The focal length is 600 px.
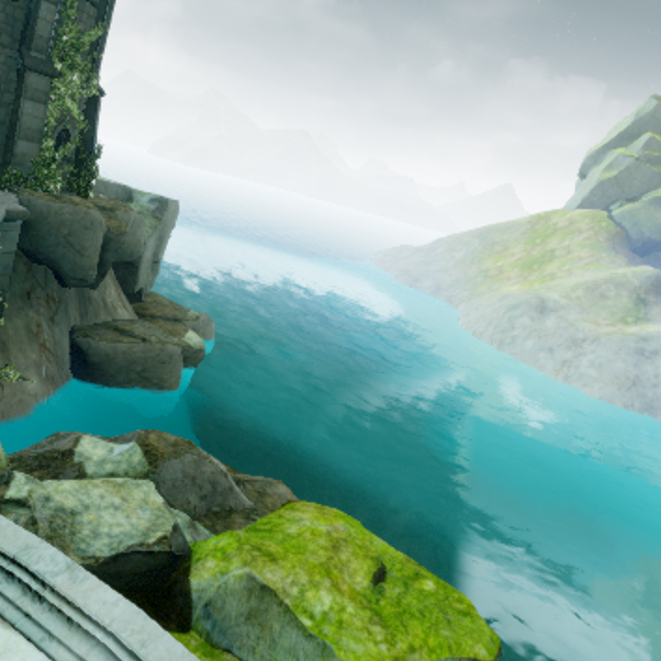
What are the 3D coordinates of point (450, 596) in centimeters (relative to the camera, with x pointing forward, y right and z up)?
(908, 155, -355)

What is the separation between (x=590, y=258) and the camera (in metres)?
56.8

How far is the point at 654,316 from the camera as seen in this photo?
4471 centimetres

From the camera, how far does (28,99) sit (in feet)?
53.1

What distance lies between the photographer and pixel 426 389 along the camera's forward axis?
4240cm

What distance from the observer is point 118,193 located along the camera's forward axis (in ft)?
84.5

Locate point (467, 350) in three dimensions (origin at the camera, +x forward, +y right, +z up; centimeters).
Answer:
(4555, 957, -108)

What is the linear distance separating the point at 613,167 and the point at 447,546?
165ft

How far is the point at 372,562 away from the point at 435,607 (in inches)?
36.6

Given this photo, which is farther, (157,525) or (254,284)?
(254,284)

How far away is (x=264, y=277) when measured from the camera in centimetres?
6687

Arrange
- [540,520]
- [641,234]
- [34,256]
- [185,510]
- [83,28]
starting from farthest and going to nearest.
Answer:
1. [641,234]
2. [540,520]
3. [83,28]
4. [34,256]
5. [185,510]

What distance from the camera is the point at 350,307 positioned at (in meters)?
60.8

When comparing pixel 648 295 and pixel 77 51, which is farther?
pixel 648 295

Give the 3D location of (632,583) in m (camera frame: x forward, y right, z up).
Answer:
(29.83, 12.73, -10.62)

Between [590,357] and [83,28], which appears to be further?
[590,357]

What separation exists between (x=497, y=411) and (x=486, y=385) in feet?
12.0

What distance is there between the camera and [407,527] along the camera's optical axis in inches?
1258

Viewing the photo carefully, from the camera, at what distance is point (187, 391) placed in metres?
27.8

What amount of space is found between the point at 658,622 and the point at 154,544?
27673 millimetres

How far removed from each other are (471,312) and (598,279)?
9.43 metres

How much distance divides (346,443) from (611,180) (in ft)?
150

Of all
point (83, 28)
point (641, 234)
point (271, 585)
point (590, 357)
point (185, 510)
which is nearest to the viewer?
point (271, 585)
